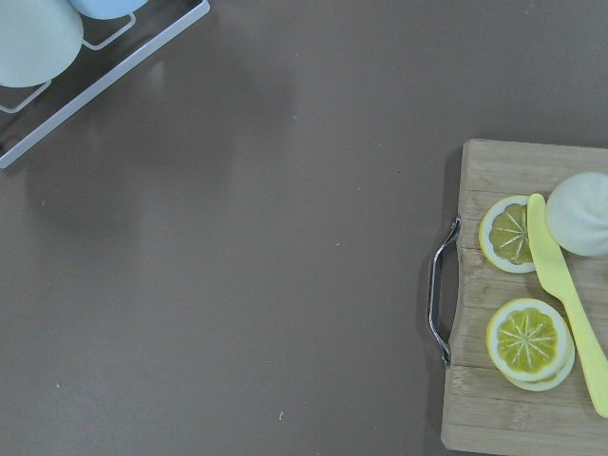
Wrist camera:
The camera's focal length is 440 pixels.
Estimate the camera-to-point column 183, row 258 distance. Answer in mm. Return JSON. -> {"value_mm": 362}
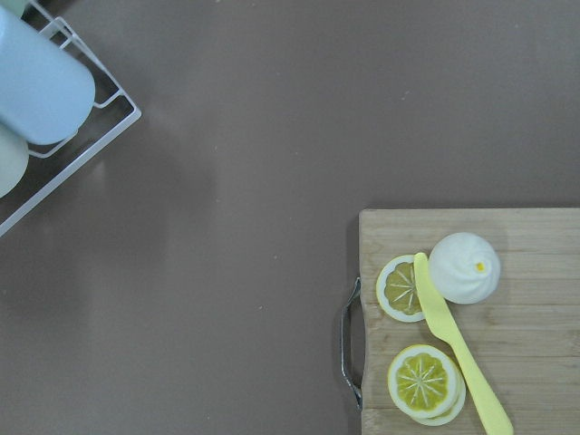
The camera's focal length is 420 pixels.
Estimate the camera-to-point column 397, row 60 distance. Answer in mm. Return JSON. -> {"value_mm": 417}
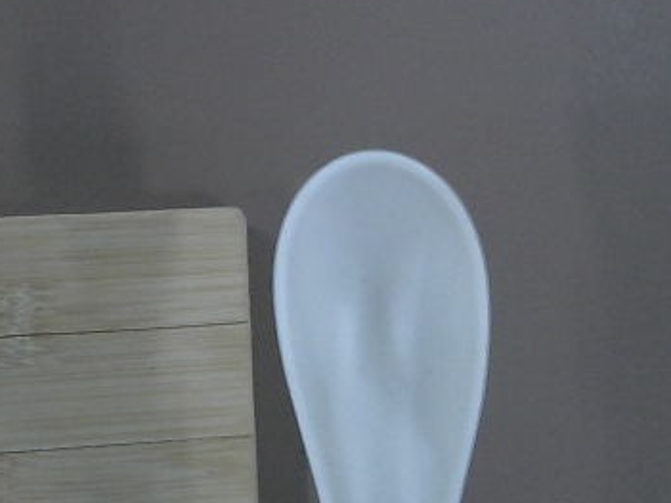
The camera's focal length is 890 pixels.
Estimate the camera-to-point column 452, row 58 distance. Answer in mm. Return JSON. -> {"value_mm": 285}
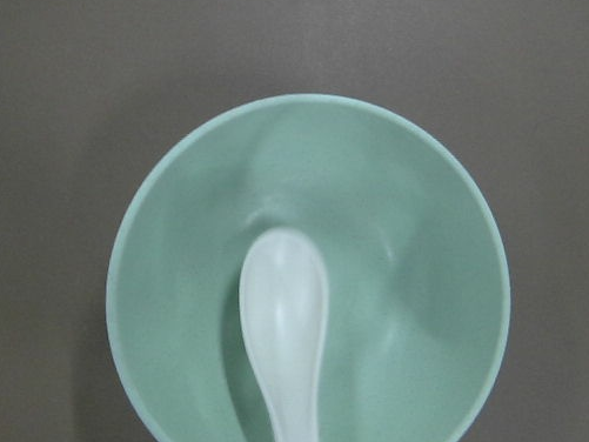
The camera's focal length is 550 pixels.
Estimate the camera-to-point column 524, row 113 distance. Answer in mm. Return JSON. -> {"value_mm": 261}
